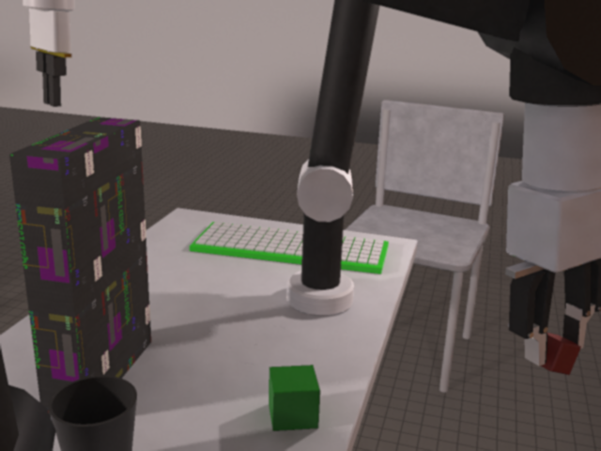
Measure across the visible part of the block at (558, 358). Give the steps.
Real span ≈ 2.8 cm
Opposite edges: (554, 371), (565, 338)
Span in pixels = √((565 - 554)² + (371 - 338)²) = 35 px
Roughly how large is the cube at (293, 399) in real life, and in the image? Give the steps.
Real span ≈ 7.3 cm
Opposite edges: (292, 365), (295, 429)
Span in pixels = √((295 - 292)² + (429 - 365)²) = 64 px
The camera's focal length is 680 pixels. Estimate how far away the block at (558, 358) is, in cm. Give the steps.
Depth = focal length · real span / span in pixels = 680 · 2.8 / 35 = 54.4 cm
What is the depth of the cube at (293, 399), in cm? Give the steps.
Depth = focal length · real span / span in pixels = 680 · 7.3 / 64 = 77.6 cm
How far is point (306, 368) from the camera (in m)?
0.816
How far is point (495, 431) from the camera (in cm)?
204.4
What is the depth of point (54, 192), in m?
0.690
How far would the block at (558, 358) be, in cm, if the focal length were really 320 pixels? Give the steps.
Depth = focal length · real span / span in pixels = 320 · 2.8 / 35 = 25.6 cm
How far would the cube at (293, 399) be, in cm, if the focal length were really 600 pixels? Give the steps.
Depth = focal length · real span / span in pixels = 600 · 7.3 / 64 = 68.4 cm
